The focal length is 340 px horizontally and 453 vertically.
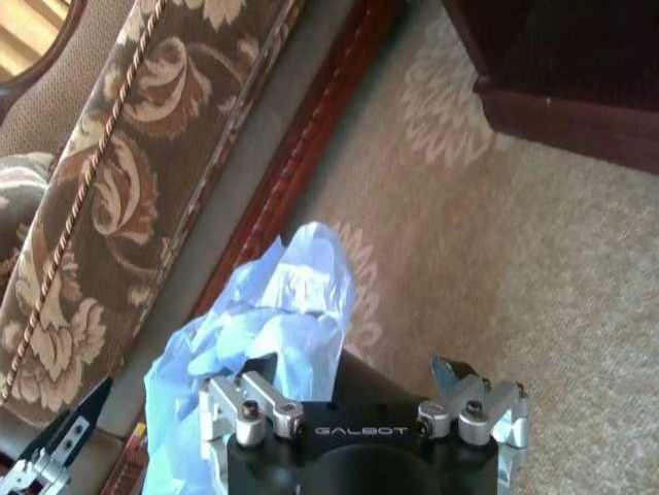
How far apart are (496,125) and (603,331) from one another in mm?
264

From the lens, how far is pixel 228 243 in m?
0.751

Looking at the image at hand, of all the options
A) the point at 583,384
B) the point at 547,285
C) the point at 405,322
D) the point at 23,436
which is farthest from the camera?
the point at 23,436

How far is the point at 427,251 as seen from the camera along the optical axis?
1.759ft

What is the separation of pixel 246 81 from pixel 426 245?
0.378 metres

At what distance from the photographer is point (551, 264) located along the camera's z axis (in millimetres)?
392

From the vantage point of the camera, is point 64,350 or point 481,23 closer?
point 481,23

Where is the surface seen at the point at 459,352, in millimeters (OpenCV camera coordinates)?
(166, 97, 437)

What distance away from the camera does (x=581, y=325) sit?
0.350 metres

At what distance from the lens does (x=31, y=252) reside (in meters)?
0.581

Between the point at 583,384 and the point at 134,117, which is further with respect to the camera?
the point at 134,117

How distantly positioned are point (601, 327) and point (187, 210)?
2.044ft

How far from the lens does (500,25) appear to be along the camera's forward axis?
441 mm

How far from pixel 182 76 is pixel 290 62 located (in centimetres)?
22.7

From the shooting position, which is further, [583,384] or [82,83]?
[82,83]

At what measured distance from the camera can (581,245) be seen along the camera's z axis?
376 mm

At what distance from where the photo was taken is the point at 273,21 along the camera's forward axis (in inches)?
22.84

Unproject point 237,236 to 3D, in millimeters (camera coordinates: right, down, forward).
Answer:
(-213, -28, 748)

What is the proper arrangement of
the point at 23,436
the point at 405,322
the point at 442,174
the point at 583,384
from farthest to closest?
1. the point at 23,436
2. the point at 442,174
3. the point at 405,322
4. the point at 583,384

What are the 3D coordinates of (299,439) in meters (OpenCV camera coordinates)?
(-0.012, 0.052, 0.124)

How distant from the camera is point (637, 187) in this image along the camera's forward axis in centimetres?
35.5

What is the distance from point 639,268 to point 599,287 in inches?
1.36

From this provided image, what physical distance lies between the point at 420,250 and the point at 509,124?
0.187 metres
